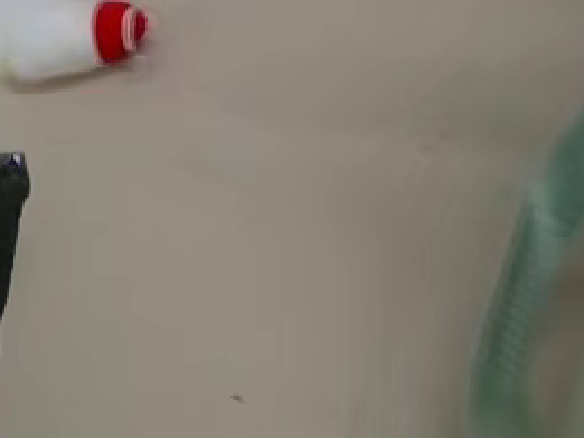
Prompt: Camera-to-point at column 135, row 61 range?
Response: ~59.5 cm

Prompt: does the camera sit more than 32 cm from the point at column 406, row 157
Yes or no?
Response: yes

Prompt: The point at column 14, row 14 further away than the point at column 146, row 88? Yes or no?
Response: yes

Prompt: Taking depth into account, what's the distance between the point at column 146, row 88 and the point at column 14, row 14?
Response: ~18.3 cm

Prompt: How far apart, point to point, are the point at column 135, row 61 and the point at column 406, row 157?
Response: ~23.5 cm

